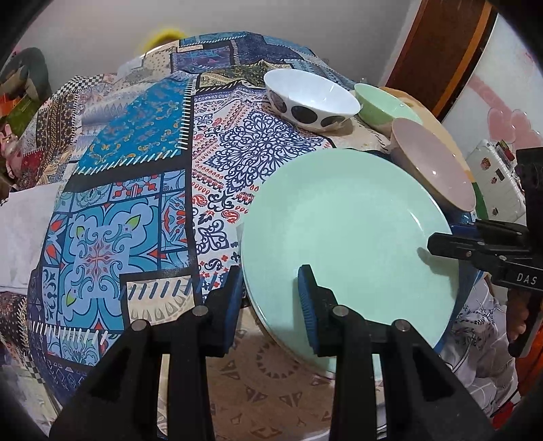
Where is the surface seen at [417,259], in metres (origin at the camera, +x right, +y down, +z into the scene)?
(0.119, 0.033, 0.138)

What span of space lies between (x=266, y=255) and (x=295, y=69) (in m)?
0.518

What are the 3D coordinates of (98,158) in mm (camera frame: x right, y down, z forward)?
(-236, -83, 201)

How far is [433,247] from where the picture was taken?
0.425 ft

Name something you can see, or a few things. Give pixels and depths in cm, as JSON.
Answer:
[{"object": "mint plate", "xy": [346, 237], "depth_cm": 14.4}]

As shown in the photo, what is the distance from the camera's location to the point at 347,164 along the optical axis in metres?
0.174

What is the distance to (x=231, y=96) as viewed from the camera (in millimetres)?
276

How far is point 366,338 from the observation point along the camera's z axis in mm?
60

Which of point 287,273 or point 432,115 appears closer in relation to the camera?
point 287,273

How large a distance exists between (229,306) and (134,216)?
0.498 feet

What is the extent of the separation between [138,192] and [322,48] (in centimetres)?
186.9

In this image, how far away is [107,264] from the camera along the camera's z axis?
0.141 meters

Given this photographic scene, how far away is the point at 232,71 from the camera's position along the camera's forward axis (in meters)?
0.373

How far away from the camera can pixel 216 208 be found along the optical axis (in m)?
0.185

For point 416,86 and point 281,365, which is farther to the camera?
point 416,86

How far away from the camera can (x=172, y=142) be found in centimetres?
23.2

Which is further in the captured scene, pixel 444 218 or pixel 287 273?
pixel 444 218

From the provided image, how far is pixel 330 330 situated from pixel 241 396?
0.308ft
